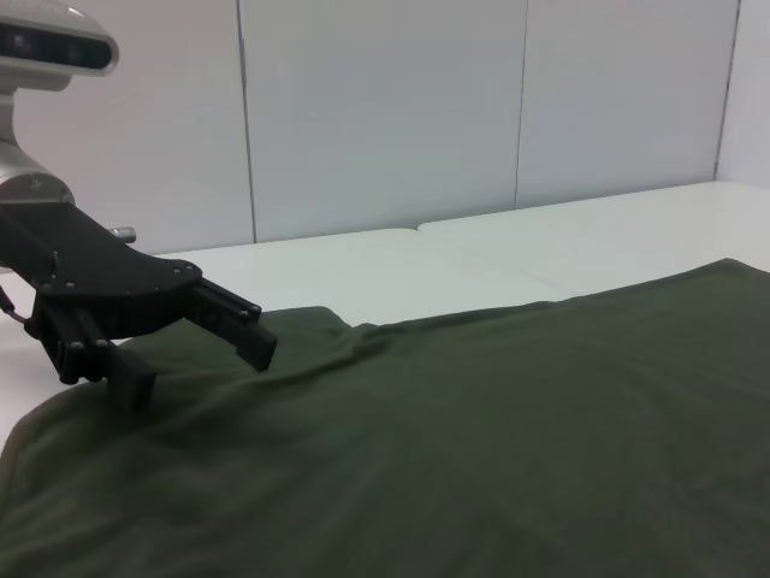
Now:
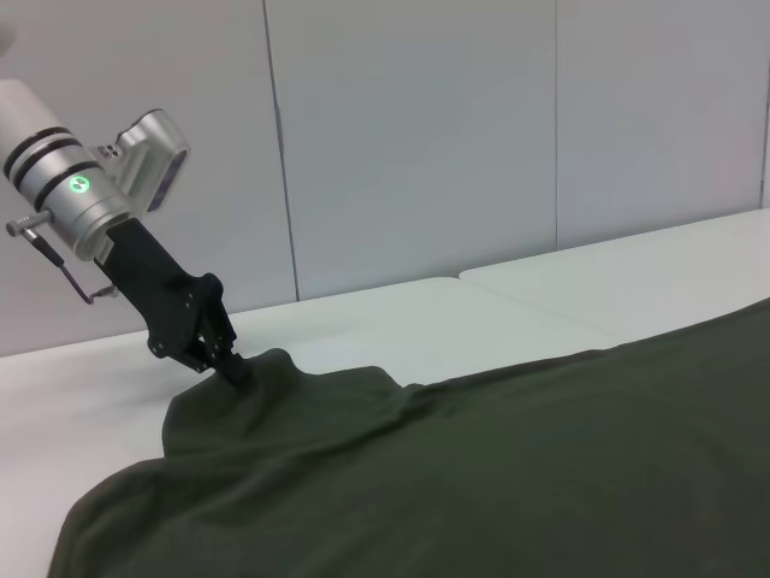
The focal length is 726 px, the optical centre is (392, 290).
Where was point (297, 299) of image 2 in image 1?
[254, 240]
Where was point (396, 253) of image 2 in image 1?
[357, 201]
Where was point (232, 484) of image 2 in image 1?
[183, 408]
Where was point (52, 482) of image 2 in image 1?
out of view
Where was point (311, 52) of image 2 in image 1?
out of view
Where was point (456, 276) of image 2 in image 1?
[415, 228]
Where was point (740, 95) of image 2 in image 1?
[703, 67]
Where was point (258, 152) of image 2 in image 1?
[220, 85]
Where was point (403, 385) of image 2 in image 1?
[353, 325]
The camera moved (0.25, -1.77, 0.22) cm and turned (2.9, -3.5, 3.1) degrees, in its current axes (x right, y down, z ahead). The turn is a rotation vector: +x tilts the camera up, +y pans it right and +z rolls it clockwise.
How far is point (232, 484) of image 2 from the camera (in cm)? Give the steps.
Match in image 1: (183, 408)
Lens distortion: small
Corrected for the turn = (183, 408) rotated by (-2.9, 3.5, -3.1) degrees = (236, 454)
Disparity in y = 454 − 484 = -30 px
Pixels from centre = 454 − 290 = 164 px
Depth = (focal length × move down − pixels from centre × move ahead) ÷ disparity = (726 × (-1.77) − 164 × 0.22) ÷ (-30) = (-1285.02 − 36.08) ÷ (-30) = -1321.1 ÷ (-30) = 44.0 cm
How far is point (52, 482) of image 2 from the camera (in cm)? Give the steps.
Match in image 1: out of view, so can't triangulate
Depth ≈ 49.6 cm
